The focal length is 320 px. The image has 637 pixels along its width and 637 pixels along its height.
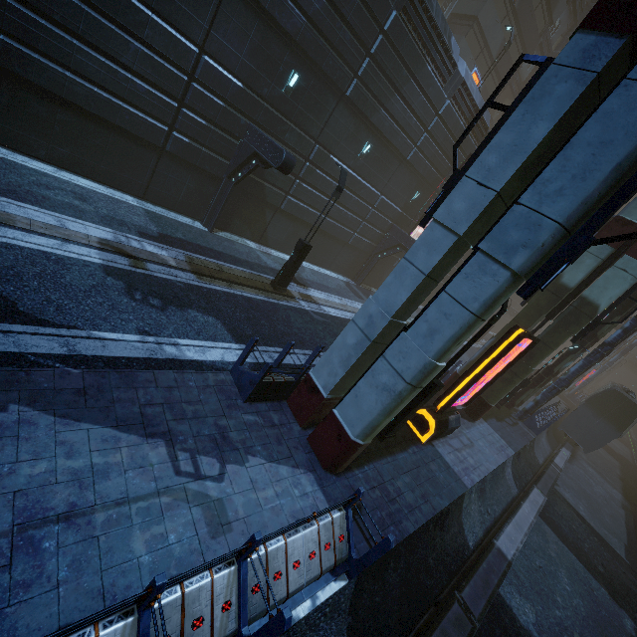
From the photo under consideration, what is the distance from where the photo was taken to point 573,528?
15109 millimetres

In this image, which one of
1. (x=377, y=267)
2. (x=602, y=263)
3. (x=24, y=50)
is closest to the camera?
(x=24, y=50)

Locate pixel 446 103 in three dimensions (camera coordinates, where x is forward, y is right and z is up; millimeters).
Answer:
(17922, 7197, 12125)

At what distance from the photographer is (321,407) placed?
25.4ft

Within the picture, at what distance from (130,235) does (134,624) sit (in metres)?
10.4

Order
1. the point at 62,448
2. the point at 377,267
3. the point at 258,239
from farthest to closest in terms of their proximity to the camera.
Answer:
the point at 377,267
the point at 258,239
the point at 62,448

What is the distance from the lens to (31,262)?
285 inches

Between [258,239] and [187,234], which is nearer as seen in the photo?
[187,234]

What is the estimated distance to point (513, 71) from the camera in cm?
598

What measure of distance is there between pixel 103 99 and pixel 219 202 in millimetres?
5180

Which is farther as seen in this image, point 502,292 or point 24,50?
point 24,50

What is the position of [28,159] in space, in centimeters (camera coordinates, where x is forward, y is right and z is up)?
(1070, -974, 533)

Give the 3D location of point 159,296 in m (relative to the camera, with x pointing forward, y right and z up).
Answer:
(8.96, -4.47, 0.63)

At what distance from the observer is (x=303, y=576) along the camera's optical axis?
192 inches

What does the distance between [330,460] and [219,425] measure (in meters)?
2.57

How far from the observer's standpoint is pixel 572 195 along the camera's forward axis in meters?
4.81

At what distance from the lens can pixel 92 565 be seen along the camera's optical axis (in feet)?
12.9

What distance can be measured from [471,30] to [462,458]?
3357 centimetres

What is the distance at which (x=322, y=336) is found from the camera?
1308 cm

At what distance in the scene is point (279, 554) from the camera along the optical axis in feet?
15.3

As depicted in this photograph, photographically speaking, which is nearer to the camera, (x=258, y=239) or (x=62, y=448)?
(x=62, y=448)

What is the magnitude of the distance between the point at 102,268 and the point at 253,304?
189 inches

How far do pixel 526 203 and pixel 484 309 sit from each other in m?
1.82
